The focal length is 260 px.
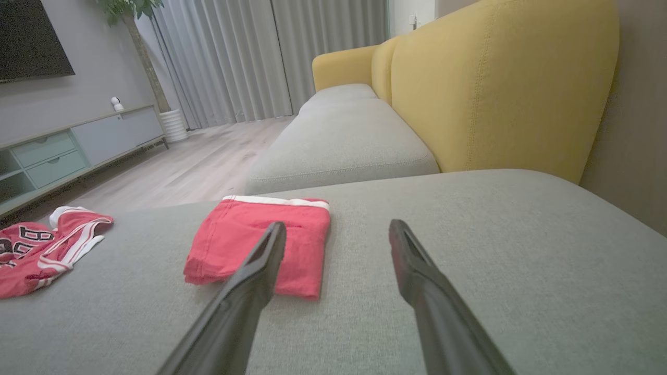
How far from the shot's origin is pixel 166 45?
11.084ft

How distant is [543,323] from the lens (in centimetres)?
21.0

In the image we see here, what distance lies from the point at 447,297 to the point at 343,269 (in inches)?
8.79

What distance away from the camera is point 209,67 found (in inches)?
138.29

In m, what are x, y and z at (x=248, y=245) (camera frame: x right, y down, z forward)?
(-0.094, 0.040, 0.281)

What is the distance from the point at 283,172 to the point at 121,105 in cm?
311.3

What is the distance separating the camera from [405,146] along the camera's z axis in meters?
0.739

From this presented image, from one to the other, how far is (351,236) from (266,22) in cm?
388.9

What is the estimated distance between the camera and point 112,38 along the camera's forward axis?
264.5 cm

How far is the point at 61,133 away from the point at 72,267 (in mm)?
2280

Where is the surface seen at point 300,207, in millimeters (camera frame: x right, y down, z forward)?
(-47, -2, 356)

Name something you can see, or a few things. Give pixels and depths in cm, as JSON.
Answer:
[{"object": "garment", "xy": [233, 237], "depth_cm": 29.4}]

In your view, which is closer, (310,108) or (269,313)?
(269,313)

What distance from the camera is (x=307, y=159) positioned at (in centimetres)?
74.7

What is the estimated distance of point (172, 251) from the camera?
0.369 metres

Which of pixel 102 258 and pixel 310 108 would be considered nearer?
pixel 102 258

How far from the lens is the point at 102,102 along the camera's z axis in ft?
8.257

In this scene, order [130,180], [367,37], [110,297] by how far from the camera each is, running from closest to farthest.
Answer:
[110,297], [130,180], [367,37]
